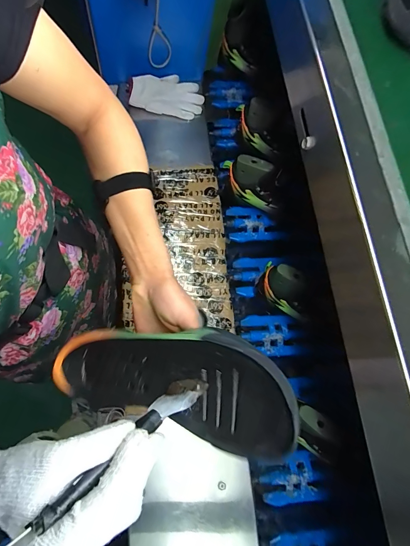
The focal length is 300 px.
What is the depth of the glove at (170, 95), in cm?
79.5
